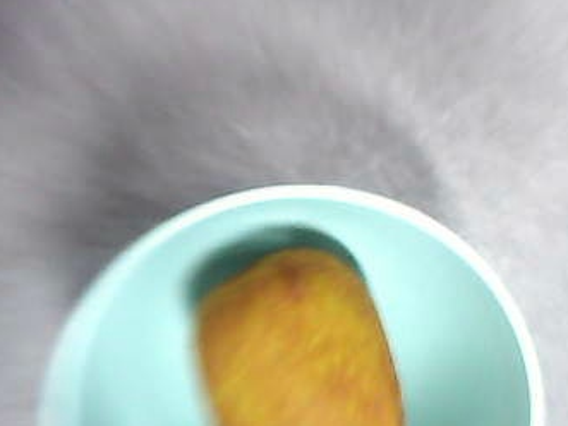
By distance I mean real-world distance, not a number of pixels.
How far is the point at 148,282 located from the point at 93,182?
0.035m

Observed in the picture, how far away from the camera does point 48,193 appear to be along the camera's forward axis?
225mm

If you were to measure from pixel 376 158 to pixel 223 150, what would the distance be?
0.045 meters

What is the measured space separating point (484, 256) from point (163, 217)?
0.097 meters

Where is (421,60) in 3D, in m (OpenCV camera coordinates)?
(0.039, -0.043, 0.226)

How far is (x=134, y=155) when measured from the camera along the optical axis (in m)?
0.225

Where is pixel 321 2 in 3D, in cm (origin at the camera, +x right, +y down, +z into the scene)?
(1.1, -5.8, 22.2)

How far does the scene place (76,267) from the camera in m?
0.228

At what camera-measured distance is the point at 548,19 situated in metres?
0.226

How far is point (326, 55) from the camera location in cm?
22.4

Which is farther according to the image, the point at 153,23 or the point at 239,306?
the point at 153,23

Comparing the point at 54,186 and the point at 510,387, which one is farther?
the point at 54,186

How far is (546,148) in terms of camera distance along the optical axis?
0.760ft

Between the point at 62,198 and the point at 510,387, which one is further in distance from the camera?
the point at 62,198

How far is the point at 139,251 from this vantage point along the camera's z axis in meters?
0.201

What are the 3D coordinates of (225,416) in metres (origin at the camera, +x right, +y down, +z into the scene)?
(-0.015, 0.053, 0.198)

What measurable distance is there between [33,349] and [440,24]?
0.496ft

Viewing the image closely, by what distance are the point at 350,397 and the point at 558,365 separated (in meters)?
0.082

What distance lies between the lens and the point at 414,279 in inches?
8.44

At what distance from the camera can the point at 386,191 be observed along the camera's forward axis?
23.1 centimetres

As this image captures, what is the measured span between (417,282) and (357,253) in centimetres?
2.0
